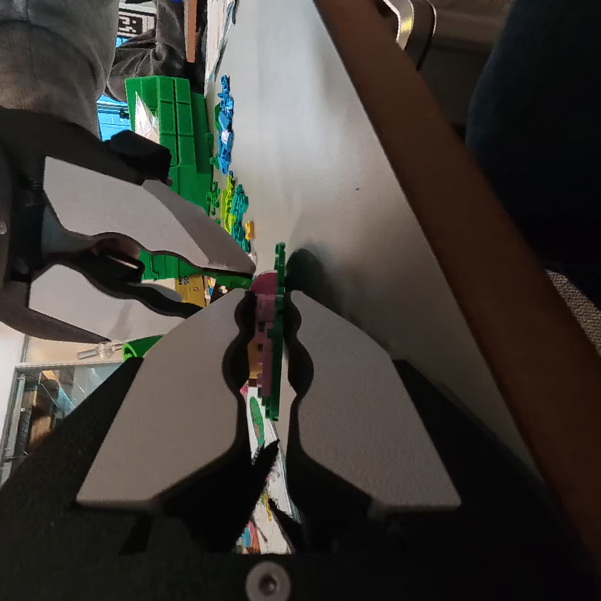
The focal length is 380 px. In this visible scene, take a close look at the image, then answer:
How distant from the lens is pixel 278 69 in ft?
0.771

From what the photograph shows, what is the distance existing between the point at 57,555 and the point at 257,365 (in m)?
0.089

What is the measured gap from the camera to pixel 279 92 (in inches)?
9.15

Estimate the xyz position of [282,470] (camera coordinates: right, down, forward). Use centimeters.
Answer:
(-1.3, 10.7, 23.1)

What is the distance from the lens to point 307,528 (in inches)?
6.51

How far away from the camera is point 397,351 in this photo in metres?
0.117

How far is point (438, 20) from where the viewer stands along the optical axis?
2.299 ft

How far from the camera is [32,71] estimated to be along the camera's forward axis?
188 millimetres

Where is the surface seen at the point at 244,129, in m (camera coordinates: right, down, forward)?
(-0.052, -0.147, 0.337)

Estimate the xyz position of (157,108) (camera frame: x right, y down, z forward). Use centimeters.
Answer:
(-24.4, -31.6, 63.2)

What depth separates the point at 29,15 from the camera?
0.603 ft

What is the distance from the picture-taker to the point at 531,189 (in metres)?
0.268

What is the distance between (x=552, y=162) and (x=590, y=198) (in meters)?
0.030

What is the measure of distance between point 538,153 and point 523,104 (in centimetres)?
3.1

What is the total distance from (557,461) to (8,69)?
266 mm

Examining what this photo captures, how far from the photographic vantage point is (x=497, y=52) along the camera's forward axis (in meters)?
0.272
